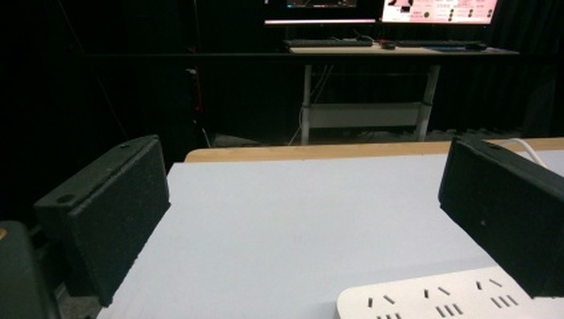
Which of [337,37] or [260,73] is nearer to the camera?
[337,37]

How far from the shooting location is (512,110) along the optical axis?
2.340 m

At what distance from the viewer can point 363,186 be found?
388mm

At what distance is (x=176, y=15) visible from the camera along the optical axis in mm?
1304

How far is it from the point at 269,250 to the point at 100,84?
4.004 feet

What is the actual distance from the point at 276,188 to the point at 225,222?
3.63 inches

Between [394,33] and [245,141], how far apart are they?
128.3cm

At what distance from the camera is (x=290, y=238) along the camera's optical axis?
0.294m

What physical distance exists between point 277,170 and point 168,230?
18.0cm

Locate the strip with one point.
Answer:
[426, 302]

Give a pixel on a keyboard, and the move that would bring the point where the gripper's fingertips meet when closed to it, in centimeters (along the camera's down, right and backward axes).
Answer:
[326, 43], offset (-60.1, 22.5, -136.4)

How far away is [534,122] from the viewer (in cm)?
150.8

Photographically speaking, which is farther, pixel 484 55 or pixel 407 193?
pixel 484 55

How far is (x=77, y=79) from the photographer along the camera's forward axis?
106.6cm

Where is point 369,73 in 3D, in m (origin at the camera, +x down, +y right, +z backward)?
(-0.639, 0.663, -2.155)

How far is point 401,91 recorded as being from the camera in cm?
222.8

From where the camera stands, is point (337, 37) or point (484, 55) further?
point (337, 37)

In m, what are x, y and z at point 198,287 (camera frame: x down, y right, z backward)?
(0.107, -0.068, -0.238)

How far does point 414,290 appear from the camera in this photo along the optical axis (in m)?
0.201
